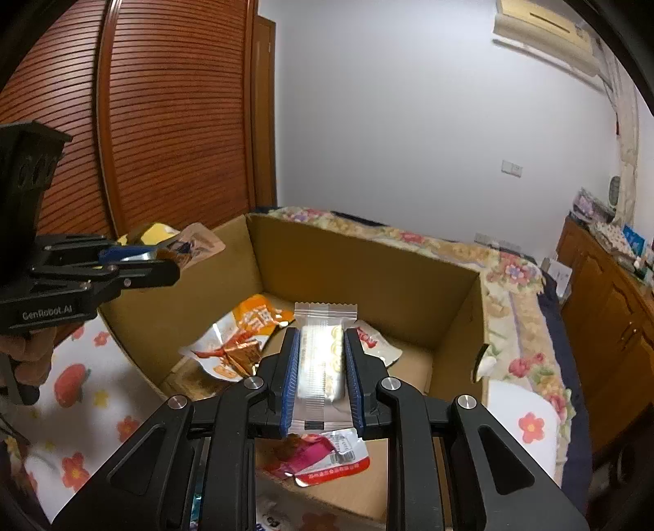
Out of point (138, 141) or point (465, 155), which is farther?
point (465, 155)

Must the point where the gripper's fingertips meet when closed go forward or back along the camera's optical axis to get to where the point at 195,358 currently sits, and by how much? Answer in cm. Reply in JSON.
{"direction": "forward", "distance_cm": 7.3}

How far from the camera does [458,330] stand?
221 millimetres

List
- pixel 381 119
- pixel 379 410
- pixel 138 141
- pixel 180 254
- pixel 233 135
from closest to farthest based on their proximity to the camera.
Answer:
pixel 379 410 < pixel 180 254 < pixel 138 141 < pixel 233 135 < pixel 381 119

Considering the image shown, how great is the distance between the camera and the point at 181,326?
10.06 inches

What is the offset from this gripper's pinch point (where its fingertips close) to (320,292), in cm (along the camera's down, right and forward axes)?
(-0.9, -0.1, 19.9)

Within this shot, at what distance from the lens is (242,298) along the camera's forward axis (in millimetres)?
343

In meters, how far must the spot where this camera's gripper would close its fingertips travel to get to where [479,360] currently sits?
0.12

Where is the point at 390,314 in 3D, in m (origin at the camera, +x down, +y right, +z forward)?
(0.052, 0.085, 0.293)

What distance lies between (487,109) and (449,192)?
0.72 metres

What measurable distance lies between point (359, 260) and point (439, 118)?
171.4 cm

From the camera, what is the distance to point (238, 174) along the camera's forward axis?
1064mm

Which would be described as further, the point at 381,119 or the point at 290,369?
the point at 381,119

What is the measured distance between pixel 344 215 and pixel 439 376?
1207mm

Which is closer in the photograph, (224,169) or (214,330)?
(214,330)

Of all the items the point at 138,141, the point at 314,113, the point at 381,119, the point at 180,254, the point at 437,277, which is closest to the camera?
the point at 180,254

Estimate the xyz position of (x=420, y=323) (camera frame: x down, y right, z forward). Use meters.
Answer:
(0.062, 0.118, 0.277)

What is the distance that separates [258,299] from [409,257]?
202mm

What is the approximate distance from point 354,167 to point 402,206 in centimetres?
48.3

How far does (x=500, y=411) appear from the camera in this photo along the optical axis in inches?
7.80

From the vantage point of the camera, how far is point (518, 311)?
0.71 metres

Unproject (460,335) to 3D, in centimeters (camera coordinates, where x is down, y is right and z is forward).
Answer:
(6.1, 13.3, 20.9)

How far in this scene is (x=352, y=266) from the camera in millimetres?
288

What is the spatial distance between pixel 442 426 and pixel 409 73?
6.479ft

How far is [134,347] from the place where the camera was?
7.76 inches

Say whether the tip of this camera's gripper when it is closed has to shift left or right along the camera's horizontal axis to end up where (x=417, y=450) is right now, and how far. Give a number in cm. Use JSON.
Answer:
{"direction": "right", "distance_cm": 2.2}

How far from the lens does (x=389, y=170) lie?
1.75 metres
